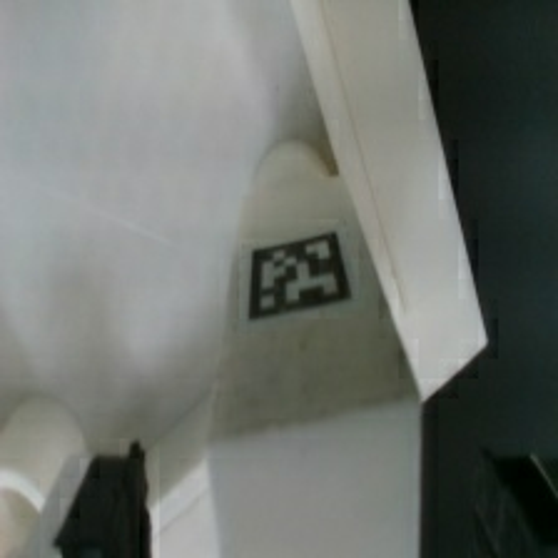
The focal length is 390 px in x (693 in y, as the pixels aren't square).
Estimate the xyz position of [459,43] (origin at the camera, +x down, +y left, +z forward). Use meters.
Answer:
(-0.046, -0.062, 0.138)

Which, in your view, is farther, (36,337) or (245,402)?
(36,337)

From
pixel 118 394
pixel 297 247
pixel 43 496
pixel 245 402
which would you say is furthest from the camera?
pixel 118 394

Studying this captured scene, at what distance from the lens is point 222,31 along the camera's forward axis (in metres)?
0.132

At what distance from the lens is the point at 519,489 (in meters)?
0.075

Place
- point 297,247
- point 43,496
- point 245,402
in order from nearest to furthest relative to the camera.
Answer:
point 245,402, point 297,247, point 43,496

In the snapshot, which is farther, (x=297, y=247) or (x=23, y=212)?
(x=23, y=212)

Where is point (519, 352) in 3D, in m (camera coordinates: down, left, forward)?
(0.018, -0.099, 0.165)

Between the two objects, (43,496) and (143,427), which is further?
(143,427)

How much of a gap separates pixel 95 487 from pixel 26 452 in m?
0.086

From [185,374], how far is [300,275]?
89 mm

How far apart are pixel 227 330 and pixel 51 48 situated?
3.88 inches

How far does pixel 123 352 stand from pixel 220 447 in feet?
0.364

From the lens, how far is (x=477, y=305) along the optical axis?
0.127 m

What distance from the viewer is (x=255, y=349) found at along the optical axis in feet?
0.230

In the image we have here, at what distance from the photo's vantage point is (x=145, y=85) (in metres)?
0.135

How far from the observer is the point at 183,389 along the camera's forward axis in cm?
15.9

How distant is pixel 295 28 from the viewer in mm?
133

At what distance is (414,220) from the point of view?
0.121 metres

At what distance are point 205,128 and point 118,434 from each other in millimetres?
81

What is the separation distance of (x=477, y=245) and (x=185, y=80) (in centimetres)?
11.5

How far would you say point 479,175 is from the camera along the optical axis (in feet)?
0.488

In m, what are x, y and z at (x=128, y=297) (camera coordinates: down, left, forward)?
(0.005, 0.059, 0.150)
